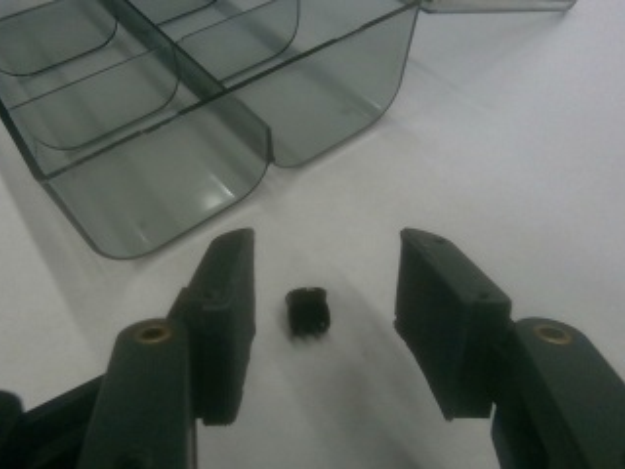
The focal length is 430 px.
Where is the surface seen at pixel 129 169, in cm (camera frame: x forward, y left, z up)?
(10.5, 4.6, 1.7)

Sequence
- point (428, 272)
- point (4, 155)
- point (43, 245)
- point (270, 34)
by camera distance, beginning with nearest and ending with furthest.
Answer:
point (428, 272), point (43, 245), point (4, 155), point (270, 34)

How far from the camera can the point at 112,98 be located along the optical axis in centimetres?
15.3

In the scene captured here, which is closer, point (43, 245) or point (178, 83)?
point (43, 245)

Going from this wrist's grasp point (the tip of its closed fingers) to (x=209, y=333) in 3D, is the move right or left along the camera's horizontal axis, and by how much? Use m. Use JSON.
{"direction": "left", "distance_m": 0.019}

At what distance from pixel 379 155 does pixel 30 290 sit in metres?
0.13

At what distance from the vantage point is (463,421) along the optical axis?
10.9 cm

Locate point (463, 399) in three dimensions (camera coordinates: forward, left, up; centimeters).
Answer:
(7.4, -2.6, -2.8)

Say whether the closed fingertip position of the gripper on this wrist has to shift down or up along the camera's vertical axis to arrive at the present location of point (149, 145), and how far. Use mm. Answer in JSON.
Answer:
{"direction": "up", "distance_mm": 29}

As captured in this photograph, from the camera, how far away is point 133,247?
0.420 ft

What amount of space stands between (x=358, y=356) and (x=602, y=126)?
0.14 m

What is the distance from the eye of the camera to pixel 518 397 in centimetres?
6.4

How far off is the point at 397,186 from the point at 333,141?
0.03 metres

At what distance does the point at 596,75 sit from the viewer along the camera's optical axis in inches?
7.49

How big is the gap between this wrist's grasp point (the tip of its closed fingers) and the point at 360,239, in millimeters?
29

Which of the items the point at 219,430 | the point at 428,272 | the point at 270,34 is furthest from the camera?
the point at 270,34

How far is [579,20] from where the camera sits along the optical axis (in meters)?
0.21

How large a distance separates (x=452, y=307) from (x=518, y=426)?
0.02 meters

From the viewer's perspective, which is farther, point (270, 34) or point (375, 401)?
point (270, 34)

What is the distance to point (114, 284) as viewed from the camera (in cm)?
12.7

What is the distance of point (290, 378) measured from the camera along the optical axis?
0.11 metres

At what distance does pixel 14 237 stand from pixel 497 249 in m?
0.16

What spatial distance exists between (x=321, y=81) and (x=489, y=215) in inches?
2.81

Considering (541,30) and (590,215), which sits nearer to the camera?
(590,215)

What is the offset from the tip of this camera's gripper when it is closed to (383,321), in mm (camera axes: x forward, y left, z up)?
(11, -17, -19)

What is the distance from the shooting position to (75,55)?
189 millimetres

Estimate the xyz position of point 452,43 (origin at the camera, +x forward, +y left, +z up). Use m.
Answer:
(0.203, -0.065, 0.090)
